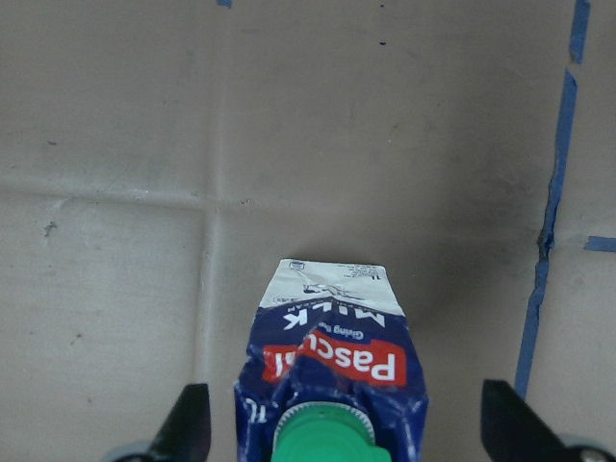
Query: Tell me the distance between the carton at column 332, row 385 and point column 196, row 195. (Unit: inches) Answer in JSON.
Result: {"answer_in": 8.2}
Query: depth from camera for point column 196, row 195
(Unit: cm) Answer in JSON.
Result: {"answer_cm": 31.8}
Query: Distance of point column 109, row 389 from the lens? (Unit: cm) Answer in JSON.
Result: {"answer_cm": 34.1}
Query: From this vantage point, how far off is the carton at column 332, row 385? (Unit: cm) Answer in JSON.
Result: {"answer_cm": 14.4}
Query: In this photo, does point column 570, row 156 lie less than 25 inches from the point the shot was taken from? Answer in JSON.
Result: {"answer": true}
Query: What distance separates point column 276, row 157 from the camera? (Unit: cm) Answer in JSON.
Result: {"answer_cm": 31.3}
